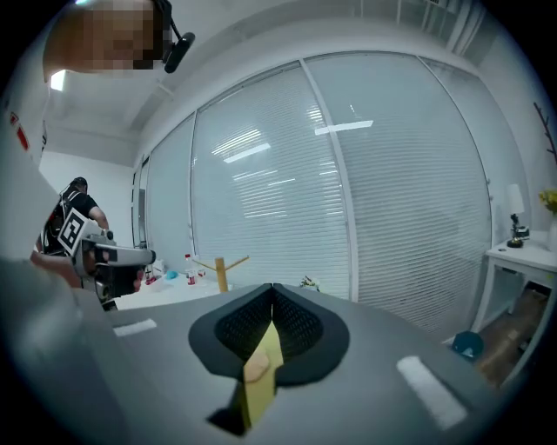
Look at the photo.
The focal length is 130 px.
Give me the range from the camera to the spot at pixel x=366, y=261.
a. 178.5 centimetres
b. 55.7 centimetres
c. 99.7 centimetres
b
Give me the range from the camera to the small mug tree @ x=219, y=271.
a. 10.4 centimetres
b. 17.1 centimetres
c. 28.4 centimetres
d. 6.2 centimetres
c
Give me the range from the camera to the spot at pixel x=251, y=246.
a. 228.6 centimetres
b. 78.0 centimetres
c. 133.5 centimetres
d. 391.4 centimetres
b
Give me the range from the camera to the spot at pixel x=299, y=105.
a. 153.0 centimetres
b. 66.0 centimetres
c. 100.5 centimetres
b
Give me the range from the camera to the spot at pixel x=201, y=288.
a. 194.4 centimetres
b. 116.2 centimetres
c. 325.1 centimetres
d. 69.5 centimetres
d
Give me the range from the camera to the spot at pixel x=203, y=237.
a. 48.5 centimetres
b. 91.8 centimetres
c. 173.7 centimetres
b
